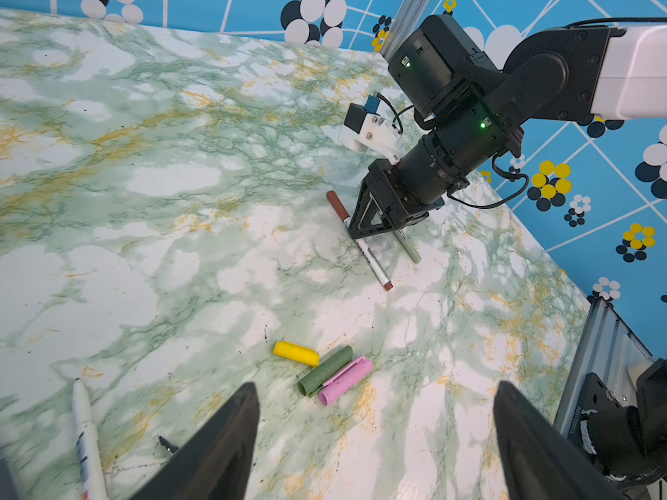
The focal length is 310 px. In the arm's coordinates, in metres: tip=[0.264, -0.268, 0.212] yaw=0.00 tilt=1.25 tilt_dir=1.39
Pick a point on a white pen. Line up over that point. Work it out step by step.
White pen: at (96, 499)
Where the gripper would land: (241, 471)
Offset right in the image ≈ -0.078 m
Offset up in the image ≈ -0.016 m
Image right, in the arm's axes = (cos(yaw), sin(yaw)) = (cos(0.00), sin(0.00)) = (1.000, 0.000)
Image up, in the arm's axes = (-sin(yaw), cos(yaw)) = (0.000, 1.000)
Move = offset right · image right + offset up · image up = -0.078 · (1.000, 0.000) + (-0.016) · (0.000, 1.000) = (-0.078, -0.016) m
New position = tip + move = (0.264, -0.268) + (-0.078, -0.016) = (0.186, -0.284) m
Length of the move = √((-0.078)² + (-0.016)²) = 0.080 m
Lined up to begin with (within 0.02 m)? 0.080 ≥ 0.02, so no
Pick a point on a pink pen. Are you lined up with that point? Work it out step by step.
Pink pen: at (360, 367)
Where the gripper would land: (241, 471)
Offset right in the image ≈ 0.087 m
Offset up in the image ≈ 0.075 m
Image right, in the arm's axes = (cos(yaw), sin(yaw)) = (cos(0.00), sin(0.00)) = (1.000, 0.000)
Image up, in the arm's axes = (-sin(yaw), cos(yaw)) = (0.000, 1.000)
Move = offset right · image right + offset up · image up = 0.087 · (1.000, 0.000) + 0.075 · (0.000, 1.000) = (0.087, 0.075) m
New position = tip + move = (0.264, -0.268) + (0.087, 0.075) = (0.351, -0.193) m
Length of the move = √(0.087² + 0.075²) = 0.115 m
Lined up (within 0.02 m)? 0.115 ≥ 0.02, so no
